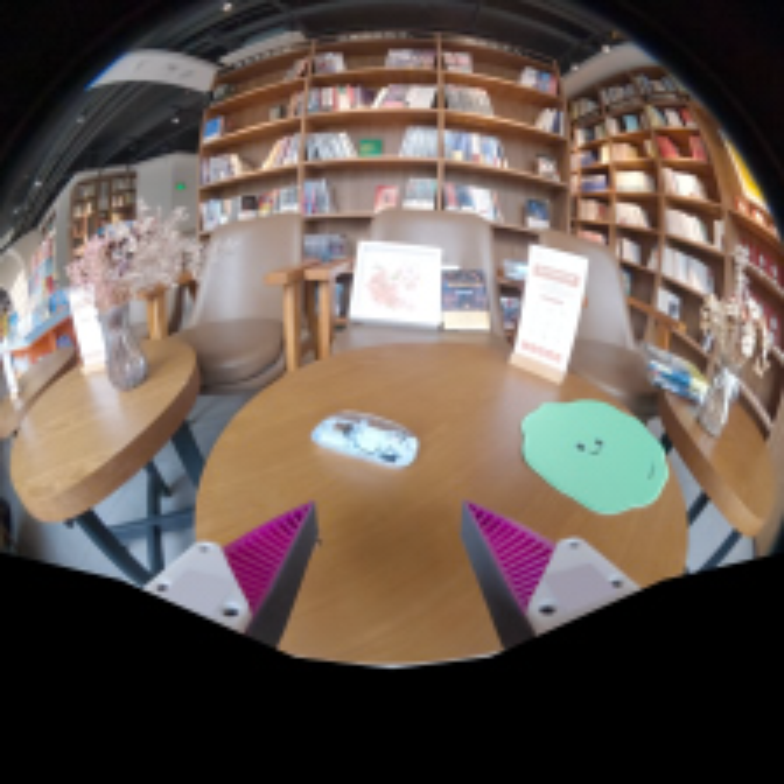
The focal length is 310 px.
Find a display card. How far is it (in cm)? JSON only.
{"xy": [397, 288], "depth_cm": 98.4}
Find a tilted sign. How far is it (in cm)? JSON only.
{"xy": [551, 309], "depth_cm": 45.1}
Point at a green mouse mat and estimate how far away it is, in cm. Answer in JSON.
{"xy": [593, 449], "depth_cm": 32.3}
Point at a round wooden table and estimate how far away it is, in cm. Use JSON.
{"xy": [421, 509], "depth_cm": 26.0}
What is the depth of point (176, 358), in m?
0.513
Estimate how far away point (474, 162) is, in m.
1.430
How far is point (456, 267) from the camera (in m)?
1.008
